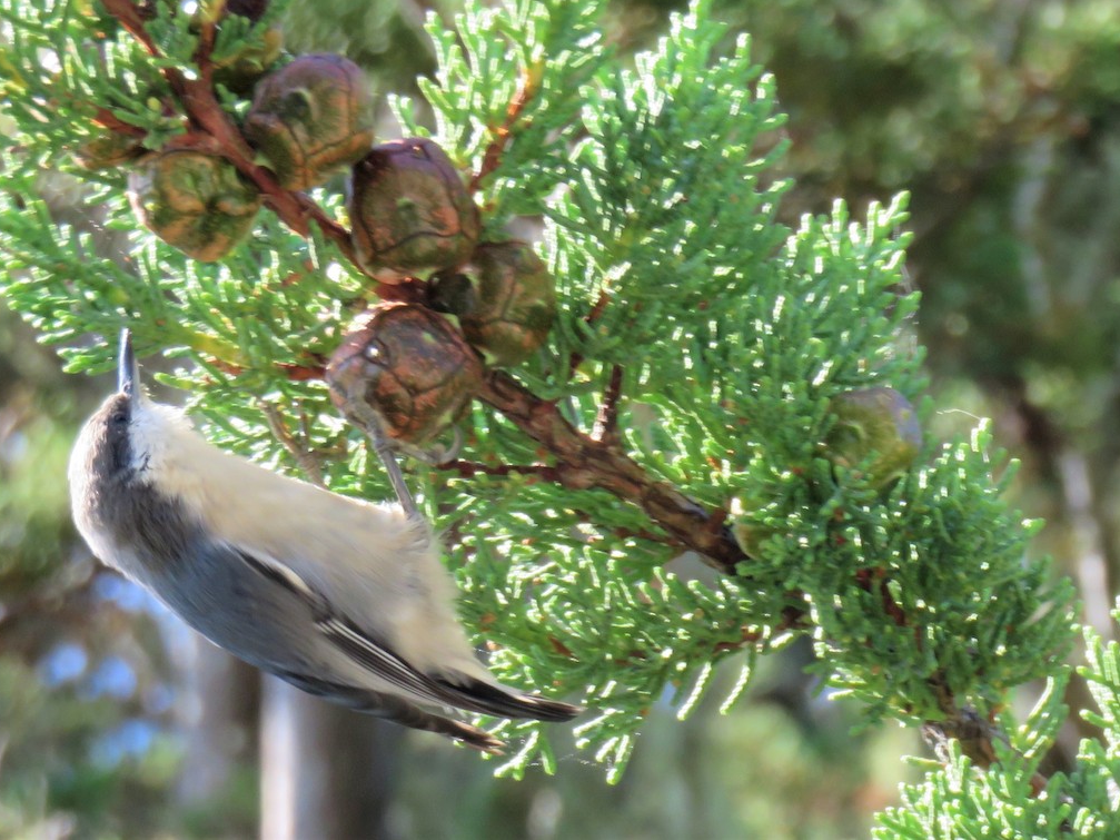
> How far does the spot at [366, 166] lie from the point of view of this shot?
It's about 35.2 centimeters away.
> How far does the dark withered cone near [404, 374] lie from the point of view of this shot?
It's about 34.8 centimeters away.
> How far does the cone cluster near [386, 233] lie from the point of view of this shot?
It's about 34.8 centimeters away.
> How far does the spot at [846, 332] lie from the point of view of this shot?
It's about 36.8 centimeters away.
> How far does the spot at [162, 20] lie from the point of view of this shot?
It's about 34.4 centimeters away.
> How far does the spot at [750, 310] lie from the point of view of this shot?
It's about 36.7 centimeters away.
